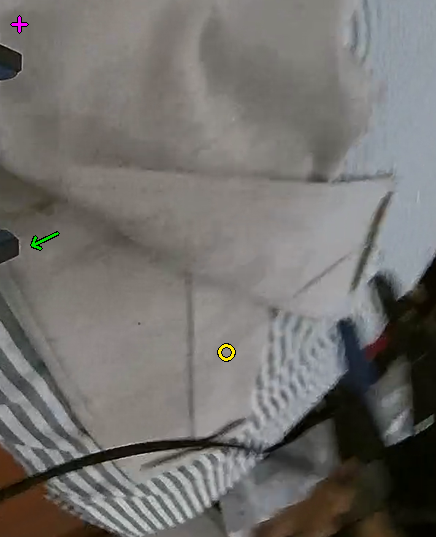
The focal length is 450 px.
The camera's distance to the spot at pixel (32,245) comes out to 0.18 m.
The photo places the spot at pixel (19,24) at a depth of 0.12 m.
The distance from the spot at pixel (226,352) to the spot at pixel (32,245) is 0.22 m.
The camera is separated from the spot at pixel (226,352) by 0.37 m.
